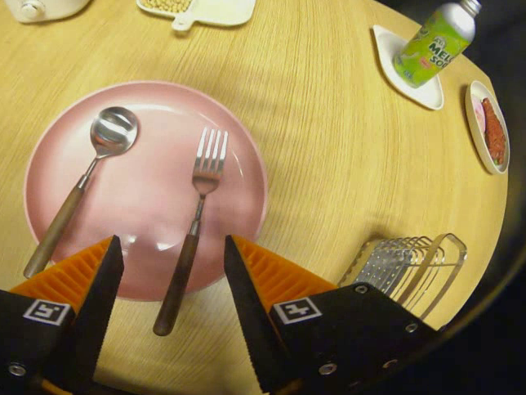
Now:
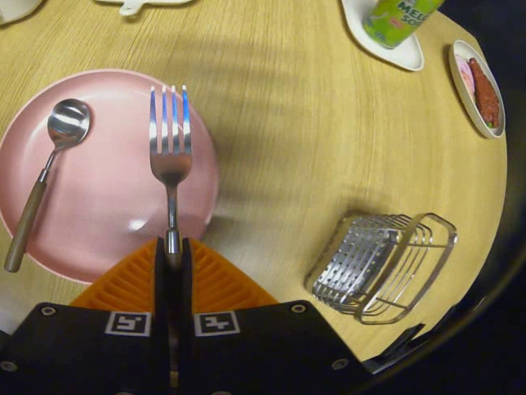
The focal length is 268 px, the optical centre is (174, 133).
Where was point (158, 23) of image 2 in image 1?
[206, 41]
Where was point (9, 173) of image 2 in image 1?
[42, 176]
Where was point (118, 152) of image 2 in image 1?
[160, 165]
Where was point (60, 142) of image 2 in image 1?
[103, 150]
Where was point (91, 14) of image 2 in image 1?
[139, 24]
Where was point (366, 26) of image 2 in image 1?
[396, 64]
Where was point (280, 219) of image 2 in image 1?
[310, 242]
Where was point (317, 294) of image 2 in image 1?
hidden
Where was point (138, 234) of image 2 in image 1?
[172, 249]
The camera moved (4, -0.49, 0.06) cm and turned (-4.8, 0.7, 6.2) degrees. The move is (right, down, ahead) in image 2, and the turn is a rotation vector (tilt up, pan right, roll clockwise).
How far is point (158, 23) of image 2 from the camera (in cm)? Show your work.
Match in image 1: (206, 41)
Lens distortion: too large to triangulate
Depth by eye ≈ 29.1 cm
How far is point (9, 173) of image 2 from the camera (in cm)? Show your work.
Match in image 1: (42, 176)
Lens distortion: too large to triangulate
Depth by eye ≈ 22.3 cm
